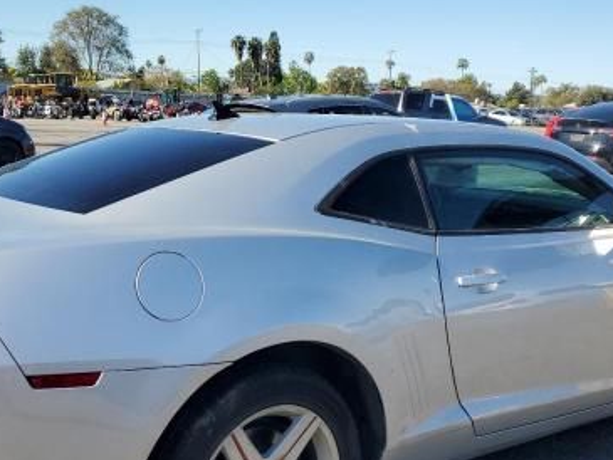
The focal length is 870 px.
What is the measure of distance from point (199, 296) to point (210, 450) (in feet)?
1.41

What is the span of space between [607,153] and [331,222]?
1325 centimetres

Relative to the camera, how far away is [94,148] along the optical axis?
3433mm

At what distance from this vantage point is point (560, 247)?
344 centimetres

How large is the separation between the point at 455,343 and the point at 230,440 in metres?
0.91

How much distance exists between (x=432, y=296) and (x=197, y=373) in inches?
37.1

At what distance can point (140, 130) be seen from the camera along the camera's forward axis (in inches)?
142

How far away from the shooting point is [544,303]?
3260 mm

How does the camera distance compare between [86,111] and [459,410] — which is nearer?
[459,410]

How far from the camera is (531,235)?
342 cm

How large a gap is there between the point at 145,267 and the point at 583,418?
2114 millimetres

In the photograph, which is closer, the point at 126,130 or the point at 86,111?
the point at 126,130

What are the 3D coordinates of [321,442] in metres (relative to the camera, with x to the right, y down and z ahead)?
(0.05, 0.66, 2.70)

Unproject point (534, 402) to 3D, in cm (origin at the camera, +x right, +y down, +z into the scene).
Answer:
(86, 65, 330)

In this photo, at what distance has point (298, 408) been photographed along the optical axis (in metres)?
2.59

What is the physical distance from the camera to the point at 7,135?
14496 mm

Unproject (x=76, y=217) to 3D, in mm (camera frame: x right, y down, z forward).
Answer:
(-694, -38, 2608)

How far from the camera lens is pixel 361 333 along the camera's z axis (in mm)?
2706

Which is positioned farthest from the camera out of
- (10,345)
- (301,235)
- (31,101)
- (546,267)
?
(31,101)

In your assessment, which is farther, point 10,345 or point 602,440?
point 602,440

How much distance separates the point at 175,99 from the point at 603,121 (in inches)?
1809

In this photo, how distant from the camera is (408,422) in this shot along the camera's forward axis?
2897 mm

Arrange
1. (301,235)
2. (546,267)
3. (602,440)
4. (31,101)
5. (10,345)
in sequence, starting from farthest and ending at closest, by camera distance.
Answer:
(31,101) > (602,440) > (546,267) > (301,235) > (10,345)
